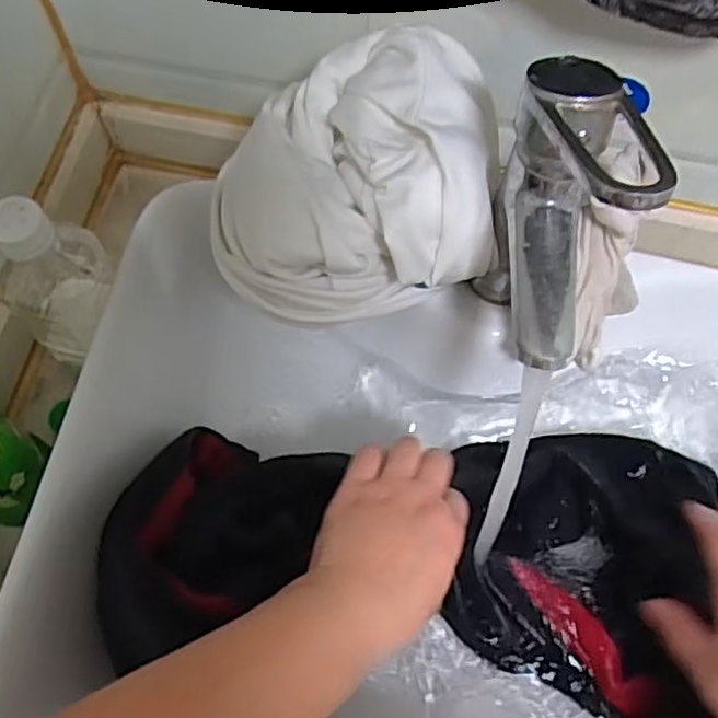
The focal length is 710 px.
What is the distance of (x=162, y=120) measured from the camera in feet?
1.959

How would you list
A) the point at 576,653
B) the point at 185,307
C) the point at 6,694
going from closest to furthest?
the point at 6,694
the point at 576,653
the point at 185,307

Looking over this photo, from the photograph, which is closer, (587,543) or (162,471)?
(162,471)

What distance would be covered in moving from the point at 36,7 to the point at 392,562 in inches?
17.69

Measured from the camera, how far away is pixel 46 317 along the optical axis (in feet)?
1.618

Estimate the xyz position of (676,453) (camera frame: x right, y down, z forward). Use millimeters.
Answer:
(223, 66, 499)

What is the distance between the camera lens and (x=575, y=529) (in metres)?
0.488

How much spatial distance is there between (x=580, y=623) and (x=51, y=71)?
540mm

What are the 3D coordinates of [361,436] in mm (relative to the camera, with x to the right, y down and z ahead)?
(2, 57, 525)

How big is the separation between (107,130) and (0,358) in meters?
0.214

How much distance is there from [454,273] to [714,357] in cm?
23.2

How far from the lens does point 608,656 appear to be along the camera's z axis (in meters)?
0.443

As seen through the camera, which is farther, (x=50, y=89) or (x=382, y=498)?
(x=50, y=89)

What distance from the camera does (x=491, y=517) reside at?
41.3cm

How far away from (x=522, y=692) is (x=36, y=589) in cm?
30.1

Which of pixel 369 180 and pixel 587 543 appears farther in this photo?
pixel 587 543

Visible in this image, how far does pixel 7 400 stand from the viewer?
539 millimetres

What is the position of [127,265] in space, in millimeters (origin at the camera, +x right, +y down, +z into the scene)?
(-148, -60, 455)

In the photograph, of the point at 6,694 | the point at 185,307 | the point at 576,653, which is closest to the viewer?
the point at 6,694

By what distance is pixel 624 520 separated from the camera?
469 millimetres

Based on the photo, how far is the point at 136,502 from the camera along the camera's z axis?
410 mm

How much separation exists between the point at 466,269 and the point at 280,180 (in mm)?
116

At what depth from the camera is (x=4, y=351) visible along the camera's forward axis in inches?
21.07
